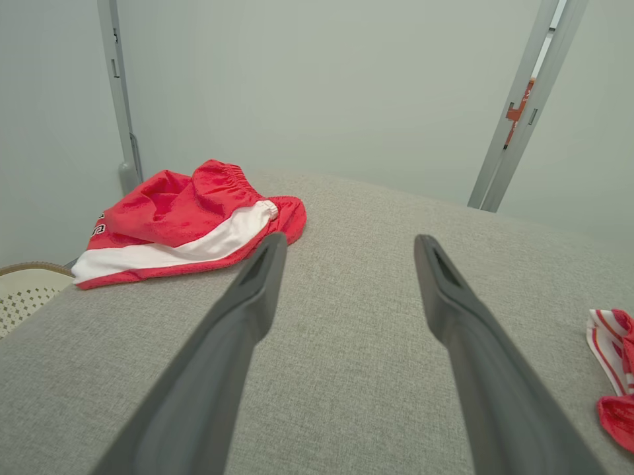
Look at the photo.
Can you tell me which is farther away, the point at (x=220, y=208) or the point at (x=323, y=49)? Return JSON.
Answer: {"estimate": "point at (x=323, y=49)"}
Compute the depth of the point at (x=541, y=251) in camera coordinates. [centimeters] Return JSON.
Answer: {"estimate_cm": 38.9}
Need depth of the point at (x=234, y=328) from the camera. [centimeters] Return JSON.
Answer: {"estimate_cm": 7.5}
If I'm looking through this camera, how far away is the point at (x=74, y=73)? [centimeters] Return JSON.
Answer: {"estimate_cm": 60.3}
